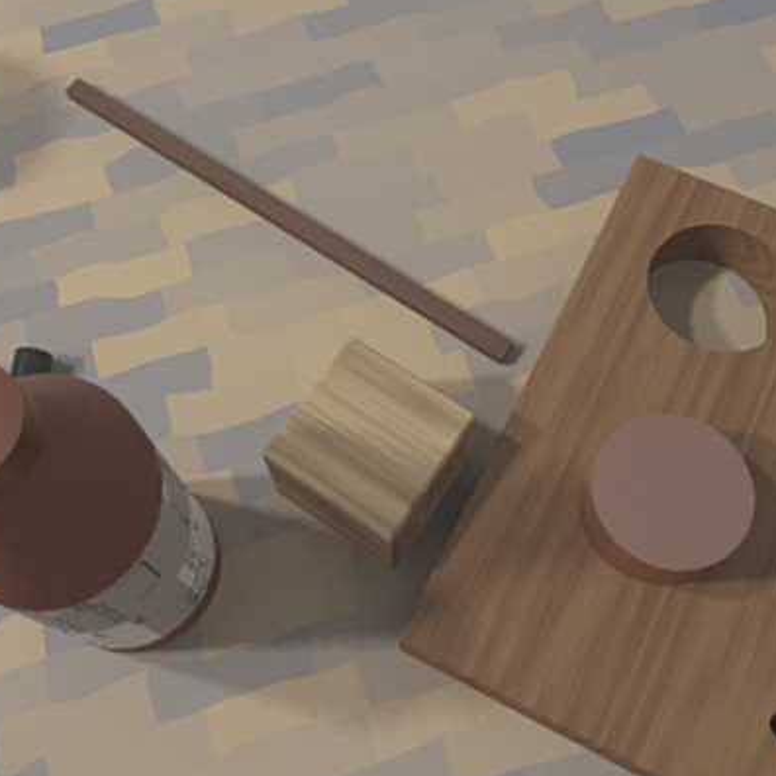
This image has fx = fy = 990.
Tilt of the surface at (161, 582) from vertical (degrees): 0
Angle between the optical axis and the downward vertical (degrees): 21
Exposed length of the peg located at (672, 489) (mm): 24
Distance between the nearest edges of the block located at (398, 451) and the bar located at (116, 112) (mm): 39
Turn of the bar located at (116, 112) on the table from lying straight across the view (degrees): 35
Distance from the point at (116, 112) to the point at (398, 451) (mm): 212
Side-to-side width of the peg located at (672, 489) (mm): 51
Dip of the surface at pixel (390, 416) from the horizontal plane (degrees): 0
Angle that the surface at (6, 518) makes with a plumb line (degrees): 29
